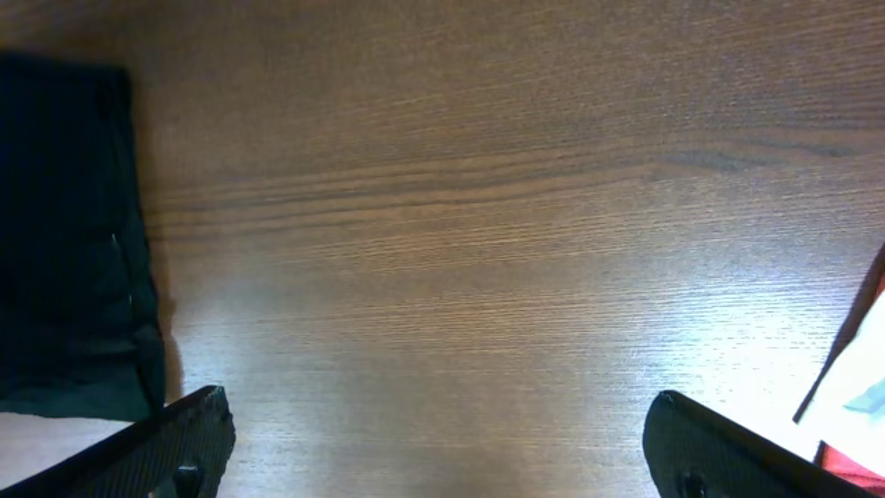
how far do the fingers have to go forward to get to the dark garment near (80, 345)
~23.4 centimeters
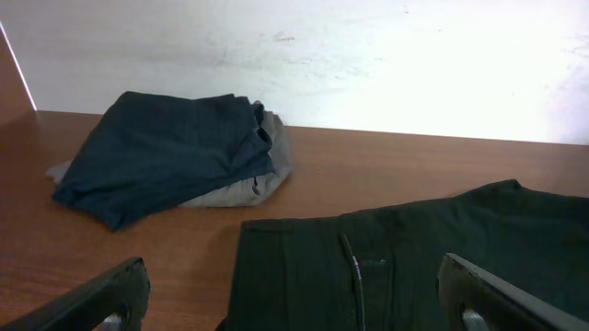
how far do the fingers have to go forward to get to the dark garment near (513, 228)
~23.0 centimeters
